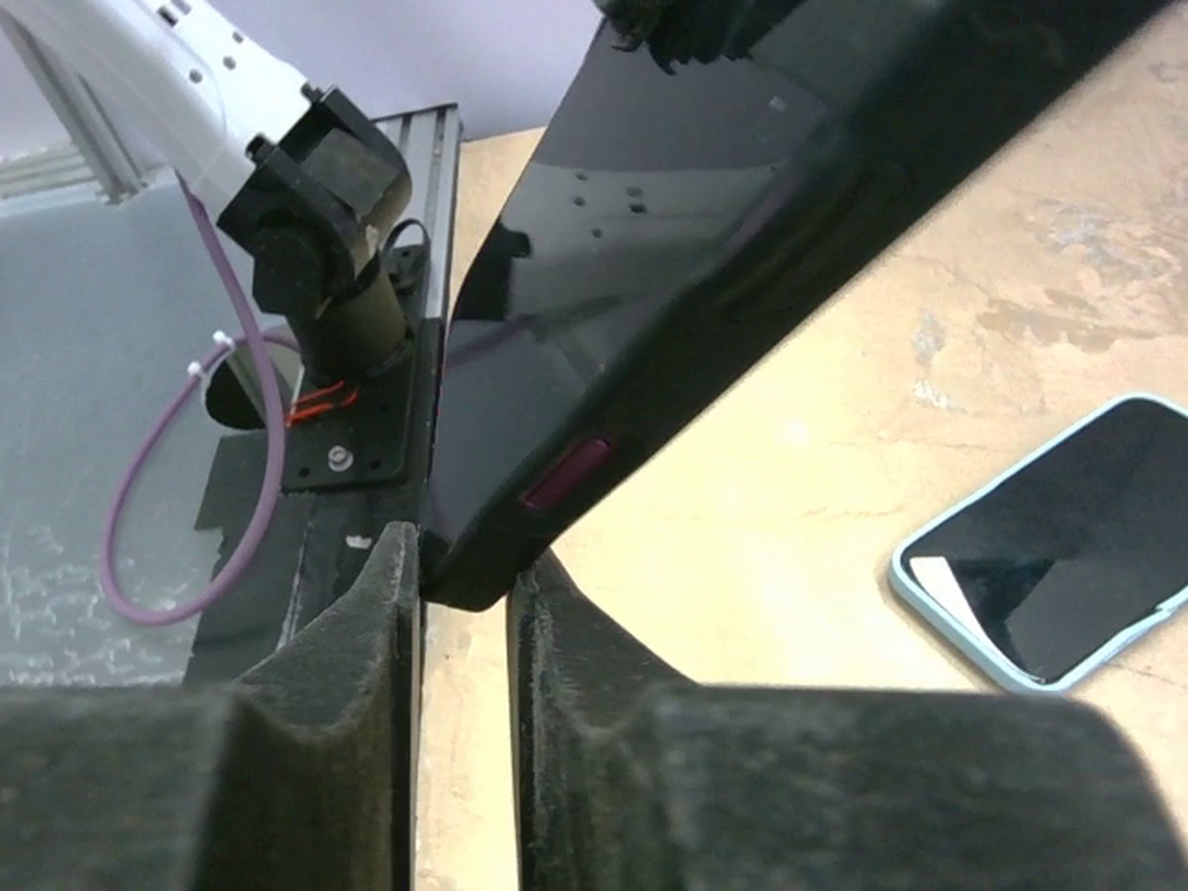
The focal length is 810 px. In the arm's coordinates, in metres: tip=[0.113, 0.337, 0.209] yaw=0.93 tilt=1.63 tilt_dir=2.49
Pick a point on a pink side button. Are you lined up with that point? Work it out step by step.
Pink side button: at (567, 474)
Where the gripper would land if it went straight down: (594, 854)
Offset right in the image ≈ 0.023 m (measured parallel to the ground, though from here the point appears left of the landing spot)
Offset up in the image ≈ -0.028 m (measured parallel to the ground, though from here the point appears above the landing spot)
Image right, in the arm's axes = (cos(yaw), sin(yaw)) = (cos(0.93), sin(0.93)) = (0.598, 0.802)
Image up, in the arm's axes = (-sin(yaw), cos(yaw)) = (-0.802, 0.598)
Move = offset right * image right + offset up * image up = 0.023 * (0.598, 0.802) + (-0.028) * (-0.802, 0.598) = (0.036, 0.002) m
New position = tip + move = (0.113, 0.337) + (0.036, 0.002) = (0.149, 0.339) m
Distance to move = sqrt(0.036^2 + 0.002^2) = 0.036 m
Lined up (within 0.02 m)? 0.036 >= 0.02, so no
